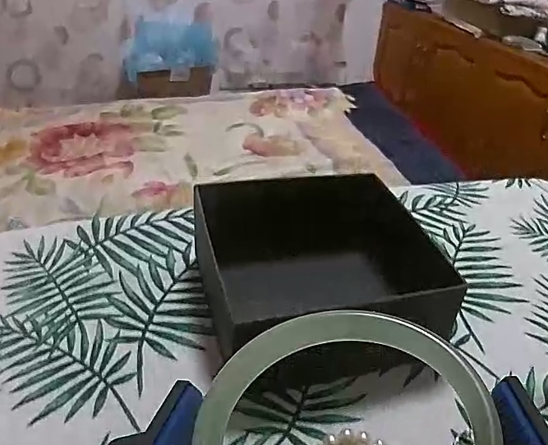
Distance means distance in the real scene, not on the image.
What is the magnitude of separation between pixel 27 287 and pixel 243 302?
0.485 ft

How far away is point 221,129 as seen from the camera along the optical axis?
127.5 centimetres

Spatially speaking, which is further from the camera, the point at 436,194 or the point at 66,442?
the point at 436,194

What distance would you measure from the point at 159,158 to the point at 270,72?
121.7 cm

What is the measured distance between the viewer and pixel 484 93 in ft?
5.52

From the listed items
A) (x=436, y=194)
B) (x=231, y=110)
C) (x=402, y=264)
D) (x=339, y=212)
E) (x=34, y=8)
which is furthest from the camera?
(x=34, y=8)

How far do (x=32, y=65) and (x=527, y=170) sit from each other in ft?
6.32

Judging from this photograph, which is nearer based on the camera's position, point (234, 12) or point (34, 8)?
point (34, 8)

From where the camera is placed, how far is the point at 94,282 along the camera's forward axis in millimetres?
319

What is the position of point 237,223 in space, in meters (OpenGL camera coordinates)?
(-0.024, -0.001, -0.335)

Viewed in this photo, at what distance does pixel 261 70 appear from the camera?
2.18m

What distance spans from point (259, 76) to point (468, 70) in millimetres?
912

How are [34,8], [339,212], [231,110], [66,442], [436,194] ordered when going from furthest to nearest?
[34,8]
[231,110]
[436,194]
[339,212]
[66,442]

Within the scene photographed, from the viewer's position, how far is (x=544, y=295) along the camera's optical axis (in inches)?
13.23

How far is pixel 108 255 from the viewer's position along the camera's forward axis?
0.34m

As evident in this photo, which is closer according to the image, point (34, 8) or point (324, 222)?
point (324, 222)

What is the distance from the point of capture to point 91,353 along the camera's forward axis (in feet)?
0.88

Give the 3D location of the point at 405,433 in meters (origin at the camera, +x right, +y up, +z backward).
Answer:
(0.065, -0.108, -0.236)

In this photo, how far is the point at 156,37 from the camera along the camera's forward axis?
76.97 inches

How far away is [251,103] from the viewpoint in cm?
140.6

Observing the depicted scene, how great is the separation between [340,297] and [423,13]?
202.1 cm

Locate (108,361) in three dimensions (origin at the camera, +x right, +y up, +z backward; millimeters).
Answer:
(-94, -75, -265)

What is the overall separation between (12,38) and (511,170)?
6.476 feet
